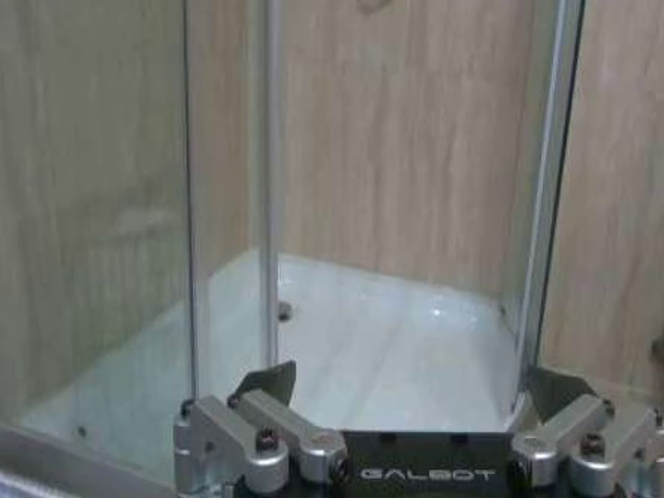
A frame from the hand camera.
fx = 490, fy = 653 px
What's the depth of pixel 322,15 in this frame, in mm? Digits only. 1375
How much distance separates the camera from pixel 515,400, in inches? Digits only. 37.8
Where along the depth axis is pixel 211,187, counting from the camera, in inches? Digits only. 25.9
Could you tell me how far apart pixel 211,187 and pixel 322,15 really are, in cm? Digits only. 84.9
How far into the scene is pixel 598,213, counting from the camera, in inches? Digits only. 48.6
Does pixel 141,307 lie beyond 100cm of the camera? no
